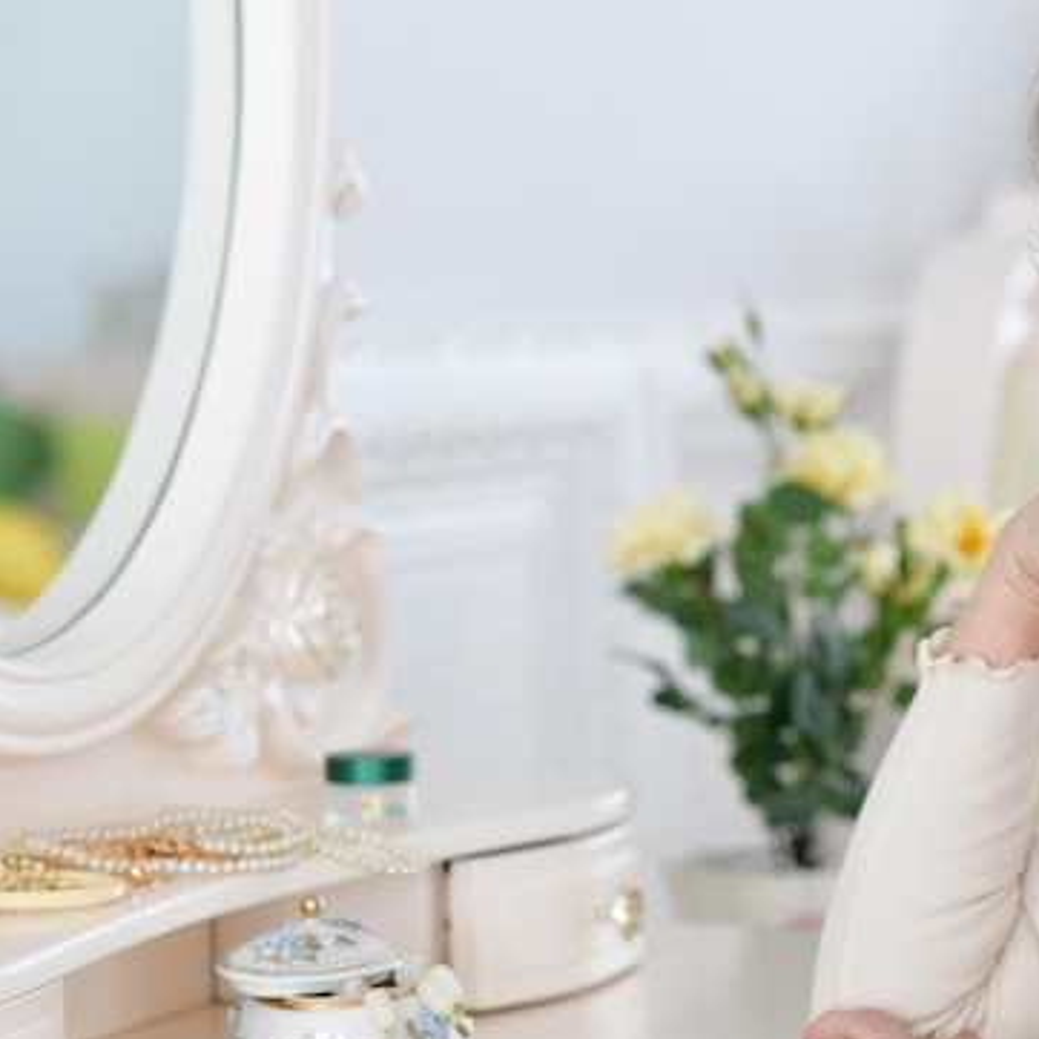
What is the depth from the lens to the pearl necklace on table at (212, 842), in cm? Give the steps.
Edge pixels: (2, 853), (376, 835)
Actual span across the line of sight: about 21.5 cm
Span in the image = sqrt((376 - 2)^2 + (853 - 835)^2) = 374 px
Focal length: about 2740 px
Distance = focal length * actual span / span in the image = 2740 * 21.5 / 374 = 157.5 cm
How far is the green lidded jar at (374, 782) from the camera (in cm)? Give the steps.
Edge pixels: (325, 787), (415, 787)
Actual span across the line of sight: about 5.5 cm
Span in the image = 415 - 325 = 90 px
Distance = focal length * actual span / span in the image = 2740 * 5.5 / 90 = 167.4 cm
